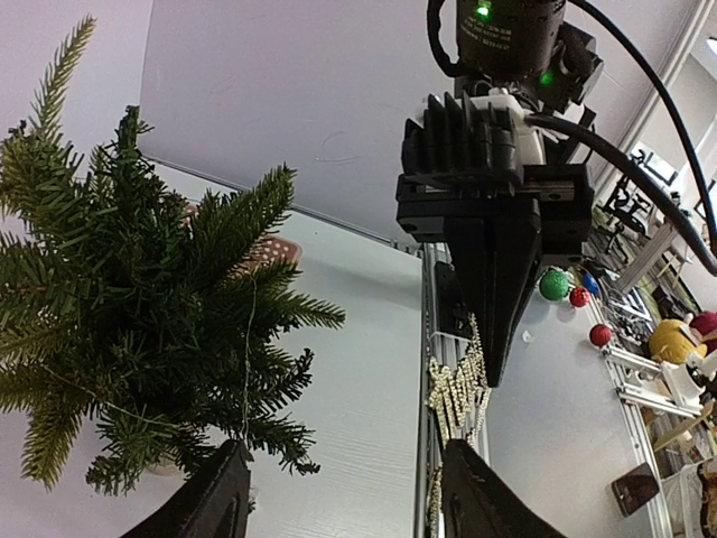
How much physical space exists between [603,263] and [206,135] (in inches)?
158.61

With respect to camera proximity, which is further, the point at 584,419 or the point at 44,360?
the point at 584,419

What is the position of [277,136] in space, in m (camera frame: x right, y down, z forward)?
(-0.152, -0.270, 0.776)

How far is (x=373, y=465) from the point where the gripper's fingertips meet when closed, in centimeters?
42.9

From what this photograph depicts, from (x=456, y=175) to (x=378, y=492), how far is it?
1.500 feet

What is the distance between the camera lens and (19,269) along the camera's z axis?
117 mm

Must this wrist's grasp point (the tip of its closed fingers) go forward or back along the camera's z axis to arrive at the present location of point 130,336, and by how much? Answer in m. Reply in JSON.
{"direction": "forward", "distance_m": 0.062}

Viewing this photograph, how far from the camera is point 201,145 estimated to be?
0.80 m

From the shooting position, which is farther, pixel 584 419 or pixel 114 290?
pixel 584 419

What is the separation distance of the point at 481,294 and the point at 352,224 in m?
0.73

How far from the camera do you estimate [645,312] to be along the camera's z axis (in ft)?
10.06

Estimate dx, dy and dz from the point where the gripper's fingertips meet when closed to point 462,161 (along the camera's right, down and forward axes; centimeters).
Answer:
(3.3, -8.2, 1.1)

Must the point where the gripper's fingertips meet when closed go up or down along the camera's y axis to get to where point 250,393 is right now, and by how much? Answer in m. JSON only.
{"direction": "down", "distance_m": 0.023}

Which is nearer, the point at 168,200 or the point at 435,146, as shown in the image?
the point at 435,146

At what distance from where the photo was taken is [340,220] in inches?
34.90

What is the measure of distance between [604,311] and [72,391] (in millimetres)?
3452

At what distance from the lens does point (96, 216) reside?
0.15 meters

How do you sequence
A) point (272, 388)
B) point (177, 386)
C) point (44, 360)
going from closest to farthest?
point (44, 360) < point (177, 386) < point (272, 388)

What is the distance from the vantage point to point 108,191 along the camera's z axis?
155 millimetres

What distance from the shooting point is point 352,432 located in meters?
0.49

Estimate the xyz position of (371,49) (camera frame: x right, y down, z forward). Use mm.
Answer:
(43, -402, 646)

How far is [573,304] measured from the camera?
91.7 cm

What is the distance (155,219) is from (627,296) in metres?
4.18

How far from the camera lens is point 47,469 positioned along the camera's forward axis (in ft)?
0.43

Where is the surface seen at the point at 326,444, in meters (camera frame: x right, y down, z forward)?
(-0.029, 0.239, 0.464)

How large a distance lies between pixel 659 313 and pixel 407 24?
4401 mm

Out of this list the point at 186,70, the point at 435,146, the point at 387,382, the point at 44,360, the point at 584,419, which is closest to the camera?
the point at 435,146
